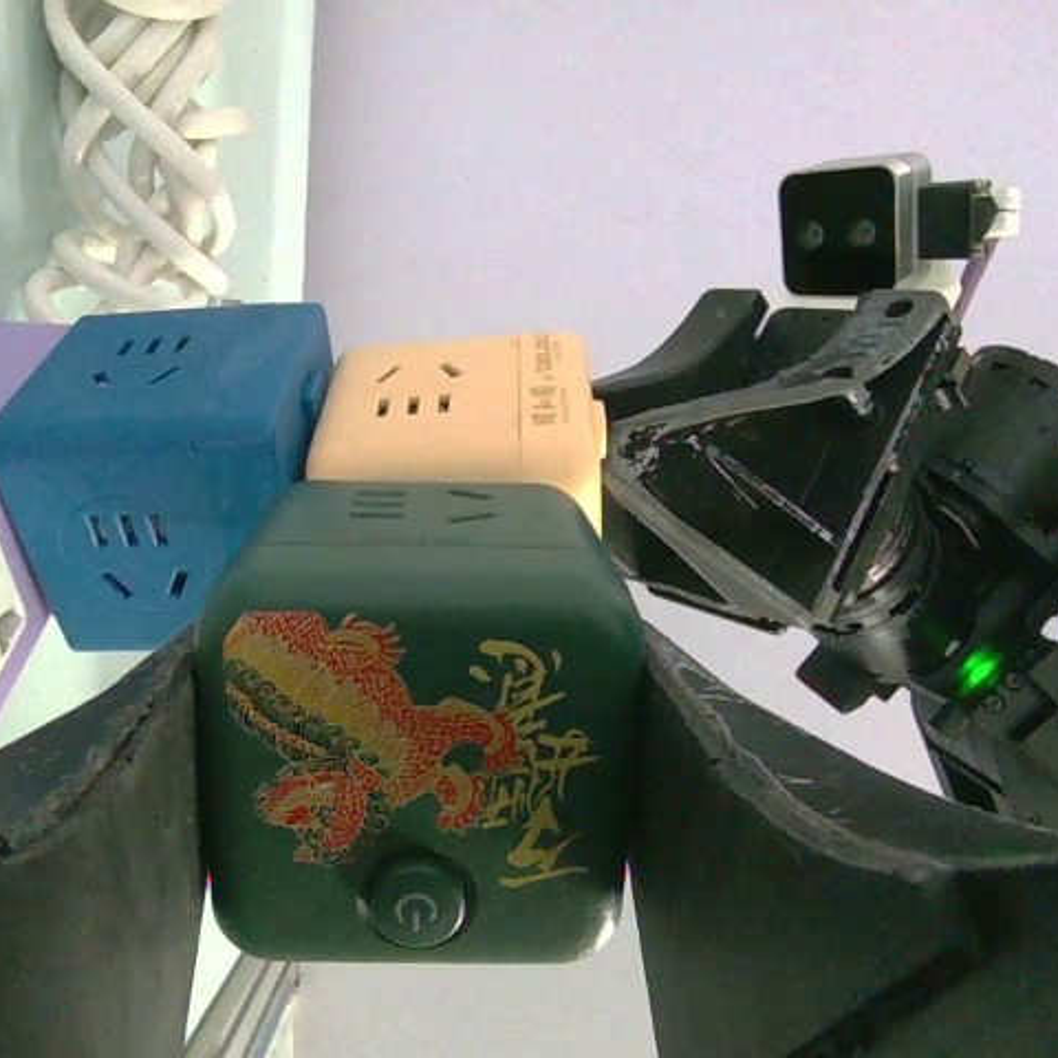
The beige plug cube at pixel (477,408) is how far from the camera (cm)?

19.6cm

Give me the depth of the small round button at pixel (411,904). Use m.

0.120m

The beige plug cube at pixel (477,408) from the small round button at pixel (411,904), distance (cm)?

10.6cm

